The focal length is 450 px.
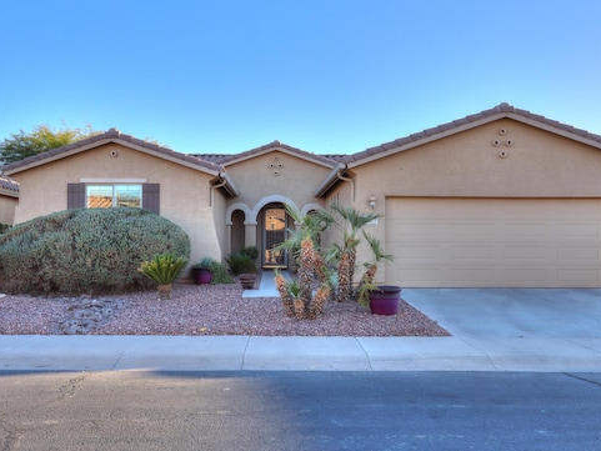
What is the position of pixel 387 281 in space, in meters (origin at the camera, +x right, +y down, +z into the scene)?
(2.26, 1.46, 11.63)

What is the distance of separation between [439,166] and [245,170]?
7.47m

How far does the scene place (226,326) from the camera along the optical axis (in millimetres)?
7332

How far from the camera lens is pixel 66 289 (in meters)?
9.89

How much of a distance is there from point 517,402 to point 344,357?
6.93ft

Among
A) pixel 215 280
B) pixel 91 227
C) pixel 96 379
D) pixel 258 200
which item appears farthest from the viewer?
pixel 258 200

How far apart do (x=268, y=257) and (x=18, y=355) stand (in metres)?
11.6

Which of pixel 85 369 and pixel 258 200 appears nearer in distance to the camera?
pixel 85 369

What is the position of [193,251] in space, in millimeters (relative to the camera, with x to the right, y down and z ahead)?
(-3040, 742, 12618)

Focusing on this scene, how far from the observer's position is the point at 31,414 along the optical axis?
4.08m

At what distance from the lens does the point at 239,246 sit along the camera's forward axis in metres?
17.3

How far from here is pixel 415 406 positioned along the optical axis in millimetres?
4405

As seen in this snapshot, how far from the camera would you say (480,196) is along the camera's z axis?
11577mm

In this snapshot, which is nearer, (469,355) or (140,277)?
(469,355)

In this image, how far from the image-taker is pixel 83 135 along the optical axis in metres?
32.6

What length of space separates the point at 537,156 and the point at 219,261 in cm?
894

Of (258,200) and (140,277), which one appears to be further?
(258,200)

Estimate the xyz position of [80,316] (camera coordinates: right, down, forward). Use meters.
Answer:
(-3.96, 1.64, 8.00)

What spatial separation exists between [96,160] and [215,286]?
505 centimetres

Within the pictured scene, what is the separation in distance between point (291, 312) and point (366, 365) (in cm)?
235

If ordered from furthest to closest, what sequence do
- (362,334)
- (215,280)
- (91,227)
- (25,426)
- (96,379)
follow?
(215,280) > (91,227) > (362,334) > (96,379) > (25,426)

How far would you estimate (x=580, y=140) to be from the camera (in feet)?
37.1

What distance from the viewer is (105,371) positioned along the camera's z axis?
5.49 meters
